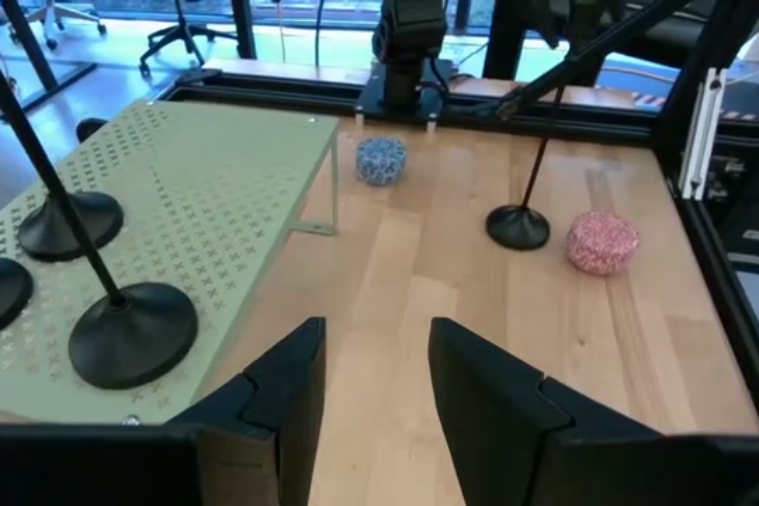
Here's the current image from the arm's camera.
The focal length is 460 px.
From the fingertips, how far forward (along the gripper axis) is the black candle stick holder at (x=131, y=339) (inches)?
4.3 inches

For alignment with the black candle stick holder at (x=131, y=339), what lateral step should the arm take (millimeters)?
116 millimeters left

